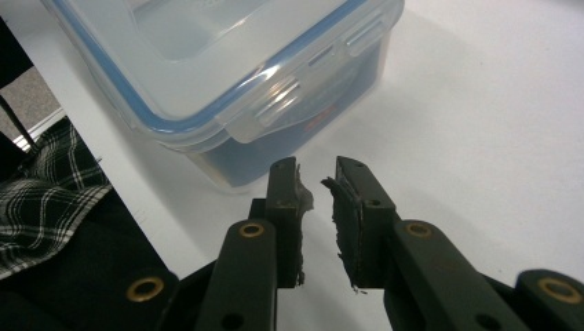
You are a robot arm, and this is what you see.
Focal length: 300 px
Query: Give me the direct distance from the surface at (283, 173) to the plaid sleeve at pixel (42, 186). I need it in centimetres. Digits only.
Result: 28.9
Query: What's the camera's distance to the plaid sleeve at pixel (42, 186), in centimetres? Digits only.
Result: 27.4
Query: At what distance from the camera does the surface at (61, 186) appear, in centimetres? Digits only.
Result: 30.4
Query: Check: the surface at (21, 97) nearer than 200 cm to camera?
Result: Yes
